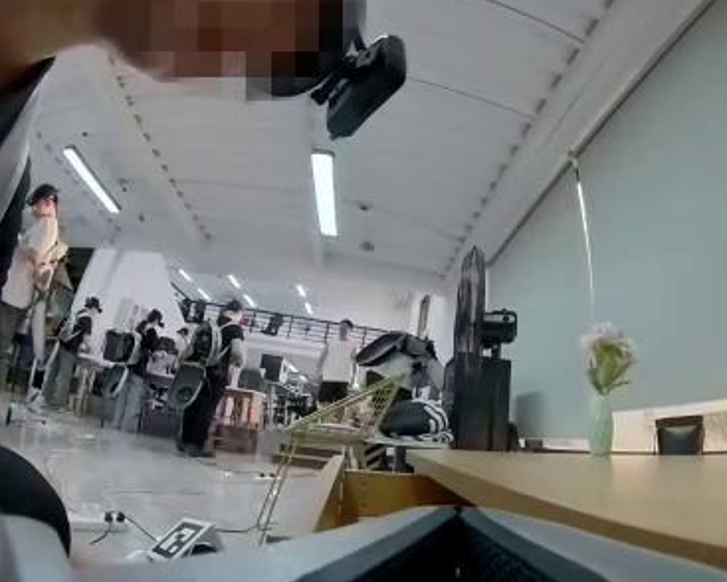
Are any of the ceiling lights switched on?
Yes, several are lit.
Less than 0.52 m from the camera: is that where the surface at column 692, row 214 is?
no
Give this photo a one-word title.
Workshop
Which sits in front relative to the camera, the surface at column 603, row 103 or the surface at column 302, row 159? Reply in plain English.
Weighing the surface at column 603, row 103 against the surface at column 302, row 159 for camera distance, the nearer is the surface at column 603, row 103.
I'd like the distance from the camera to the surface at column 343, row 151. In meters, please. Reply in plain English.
The surface at column 343, row 151 appears at a camera distance of 2.83 m.
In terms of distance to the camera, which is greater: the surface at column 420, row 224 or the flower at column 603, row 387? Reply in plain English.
Of the surface at column 420, row 224 and the flower at column 603, row 387, the more distant from the viewpoint is the surface at column 420, row 224.
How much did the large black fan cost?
I can't tell what the fan cost from this photo.
